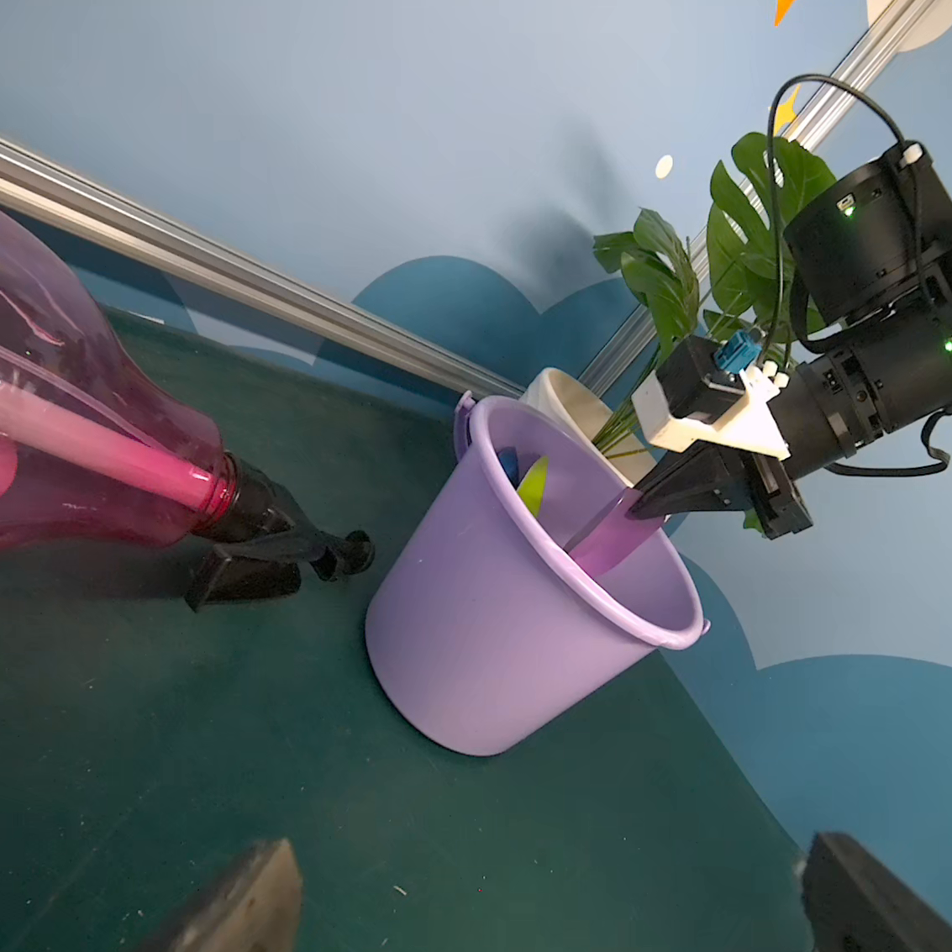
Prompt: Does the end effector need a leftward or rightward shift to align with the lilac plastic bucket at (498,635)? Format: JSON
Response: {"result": "left"}

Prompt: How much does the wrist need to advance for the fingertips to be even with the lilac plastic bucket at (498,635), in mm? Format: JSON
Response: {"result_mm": 207}

